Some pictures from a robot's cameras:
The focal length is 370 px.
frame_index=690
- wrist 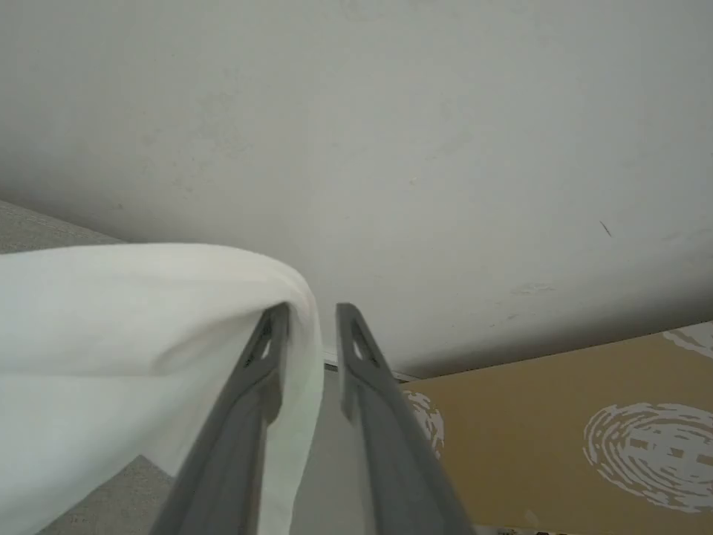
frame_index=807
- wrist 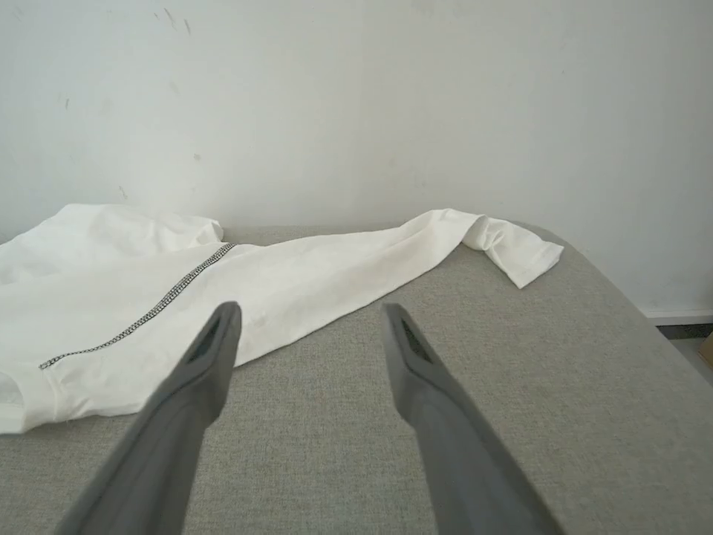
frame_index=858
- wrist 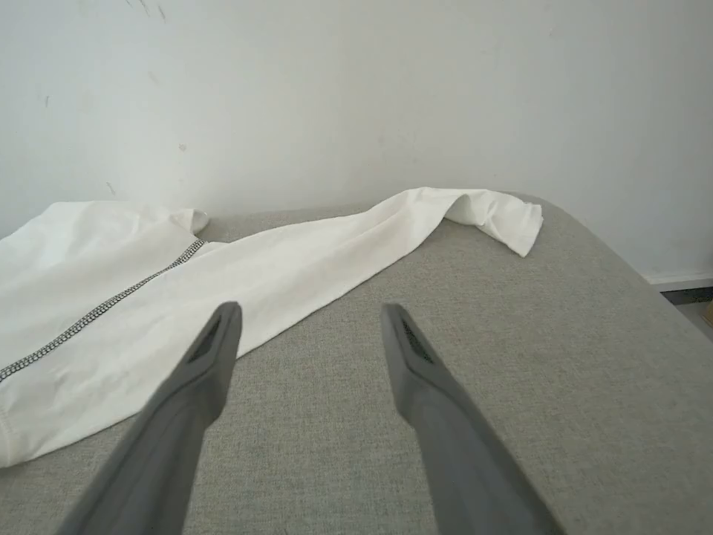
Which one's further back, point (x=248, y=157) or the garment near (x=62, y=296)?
point (x=248, y=157)

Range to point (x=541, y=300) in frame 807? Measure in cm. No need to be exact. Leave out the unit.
33

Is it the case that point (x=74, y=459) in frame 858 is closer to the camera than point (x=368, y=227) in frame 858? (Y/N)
Y

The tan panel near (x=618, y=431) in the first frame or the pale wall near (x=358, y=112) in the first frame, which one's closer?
pale wall

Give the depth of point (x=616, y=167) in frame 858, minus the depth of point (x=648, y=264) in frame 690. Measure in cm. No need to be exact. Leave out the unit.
9

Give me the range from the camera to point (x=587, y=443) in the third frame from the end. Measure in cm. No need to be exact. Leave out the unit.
54

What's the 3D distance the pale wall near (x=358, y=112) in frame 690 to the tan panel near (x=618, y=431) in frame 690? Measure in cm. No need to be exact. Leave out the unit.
55

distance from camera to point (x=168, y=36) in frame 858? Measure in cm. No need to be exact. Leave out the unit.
38

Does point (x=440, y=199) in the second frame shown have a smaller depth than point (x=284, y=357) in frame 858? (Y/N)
N

